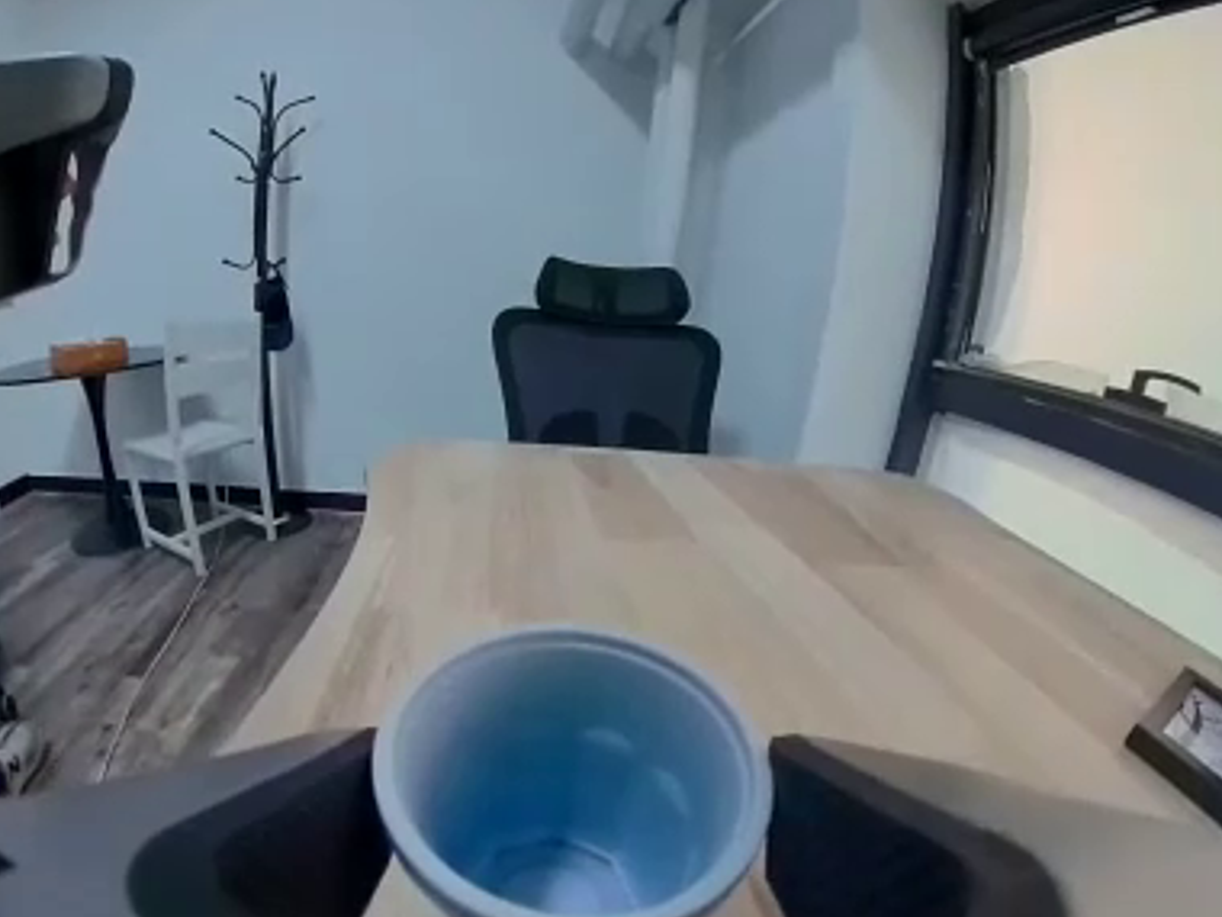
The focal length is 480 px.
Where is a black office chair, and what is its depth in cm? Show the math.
Pixel: (602, 381)
Edges: (495, 347), (719, 362)
Size in pixels = √((719 − 495)² + (362 − 347)²) = 225 px
Actual size ≈ 52.8 cm
Depth = focal length × actual size ÷ size in pixels = 480 × 52.8 ÷ 225 = 112.6 cm
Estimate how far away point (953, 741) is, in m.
0.186
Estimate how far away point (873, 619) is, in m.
0.292
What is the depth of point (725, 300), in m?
1.410
